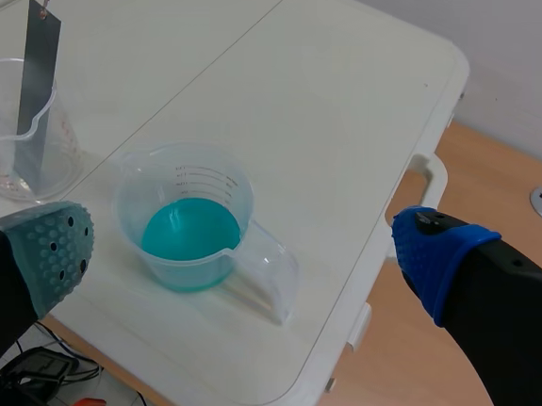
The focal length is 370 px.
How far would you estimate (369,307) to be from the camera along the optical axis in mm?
332

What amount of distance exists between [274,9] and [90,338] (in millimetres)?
467

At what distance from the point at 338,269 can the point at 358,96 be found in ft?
0.752

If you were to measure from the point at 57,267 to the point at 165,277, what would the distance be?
0.185 m

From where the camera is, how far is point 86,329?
28.9cm

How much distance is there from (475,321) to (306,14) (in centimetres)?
52.9

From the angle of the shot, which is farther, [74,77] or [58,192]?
[74,77]

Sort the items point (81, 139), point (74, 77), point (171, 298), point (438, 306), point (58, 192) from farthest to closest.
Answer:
point (74, 77) > point (81, 139) > point (58, 192) > point (171, 298) > point (438, 306)

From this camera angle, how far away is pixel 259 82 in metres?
0.447

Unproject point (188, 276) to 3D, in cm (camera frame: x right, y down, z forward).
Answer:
(-5.9, 5.3, 26.5)

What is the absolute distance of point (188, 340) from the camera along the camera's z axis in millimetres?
293

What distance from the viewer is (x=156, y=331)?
294 millimetres

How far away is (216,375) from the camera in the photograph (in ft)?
0.926

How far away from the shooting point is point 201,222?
1.064ft

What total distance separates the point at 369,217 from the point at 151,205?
0.687ft

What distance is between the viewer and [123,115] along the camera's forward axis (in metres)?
0.399

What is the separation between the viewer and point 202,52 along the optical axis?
0.461 metres

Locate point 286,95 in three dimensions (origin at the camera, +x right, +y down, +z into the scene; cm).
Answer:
(1.8, -12.8, 44.1)

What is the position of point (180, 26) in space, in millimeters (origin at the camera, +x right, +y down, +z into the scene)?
(-117, -227, 478)

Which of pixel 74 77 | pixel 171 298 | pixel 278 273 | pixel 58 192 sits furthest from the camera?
pixel 74 77

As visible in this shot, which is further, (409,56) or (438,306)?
(409,56)

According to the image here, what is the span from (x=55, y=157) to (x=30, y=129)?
0.048m

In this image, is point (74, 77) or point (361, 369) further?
point (361, 369)
